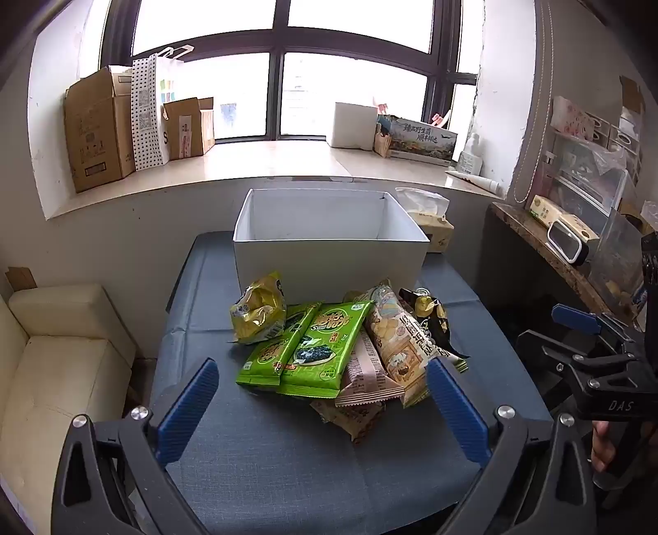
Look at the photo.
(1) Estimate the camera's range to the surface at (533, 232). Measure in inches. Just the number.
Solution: 20.3
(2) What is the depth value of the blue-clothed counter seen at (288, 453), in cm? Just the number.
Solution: 23.2
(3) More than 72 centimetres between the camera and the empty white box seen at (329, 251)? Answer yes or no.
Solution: no
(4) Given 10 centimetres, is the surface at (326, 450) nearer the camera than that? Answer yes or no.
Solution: no
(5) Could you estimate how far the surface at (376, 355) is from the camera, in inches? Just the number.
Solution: 10.7
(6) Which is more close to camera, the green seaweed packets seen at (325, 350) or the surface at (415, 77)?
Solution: green seaweed packets seen at (325, 350)
